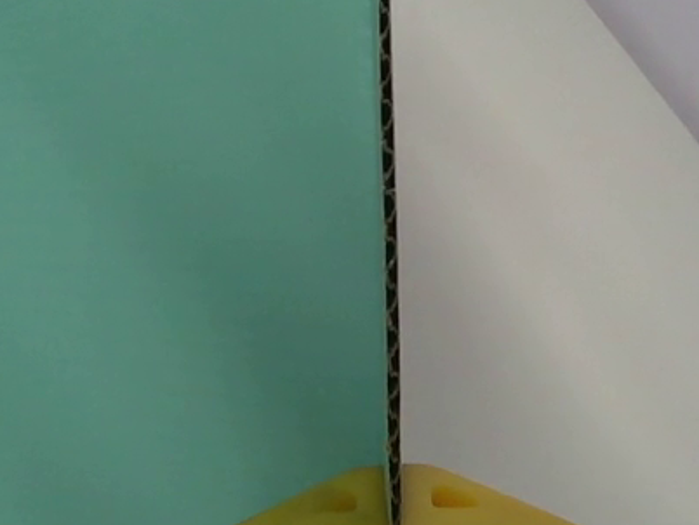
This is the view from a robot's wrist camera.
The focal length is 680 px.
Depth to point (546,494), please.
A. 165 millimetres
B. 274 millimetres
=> B
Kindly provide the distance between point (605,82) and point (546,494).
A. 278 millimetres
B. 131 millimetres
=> A
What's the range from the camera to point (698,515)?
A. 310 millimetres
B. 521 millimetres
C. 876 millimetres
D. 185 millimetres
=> A
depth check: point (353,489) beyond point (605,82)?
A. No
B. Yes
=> A
